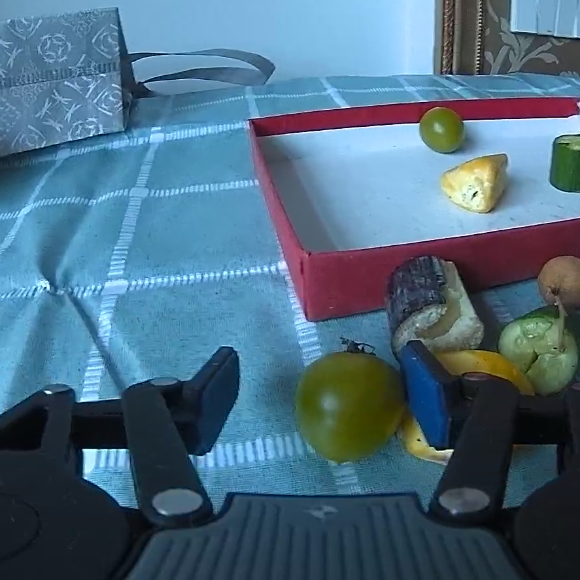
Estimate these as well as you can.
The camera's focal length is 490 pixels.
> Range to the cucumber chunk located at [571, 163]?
About 29.6 cm
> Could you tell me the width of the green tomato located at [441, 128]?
About 3.5 cm
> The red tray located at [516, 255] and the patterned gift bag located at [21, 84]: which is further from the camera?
The patterned gift bag
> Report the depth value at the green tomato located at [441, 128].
About 34.6 cm
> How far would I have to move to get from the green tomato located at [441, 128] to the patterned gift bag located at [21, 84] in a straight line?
About 36.7 cm
